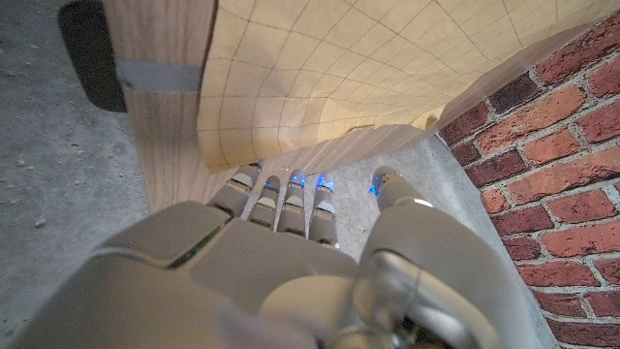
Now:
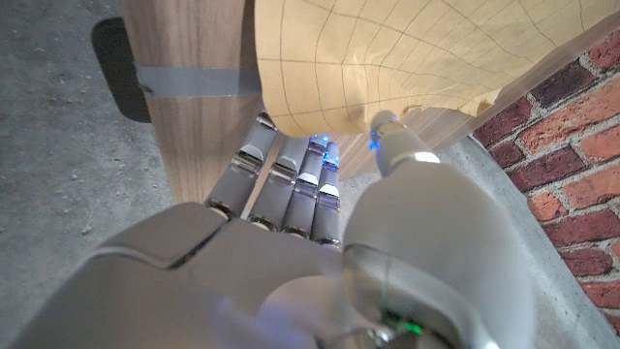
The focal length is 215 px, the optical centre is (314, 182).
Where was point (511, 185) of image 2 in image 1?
[467, 180]
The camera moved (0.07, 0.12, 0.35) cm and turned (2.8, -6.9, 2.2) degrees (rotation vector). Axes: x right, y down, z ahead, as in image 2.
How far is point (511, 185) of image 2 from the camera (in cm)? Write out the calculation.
Match in image 1: (467, 180)
Lens distortion: small
Without the rotation = (467, 180) rotated by (-2.8, 6.9, -2.2) degrees = (510, 184)
Disparity in x = 510 - 511 = -1 px, too small to triangulate
Depth by eye ≈ 57.7 cm
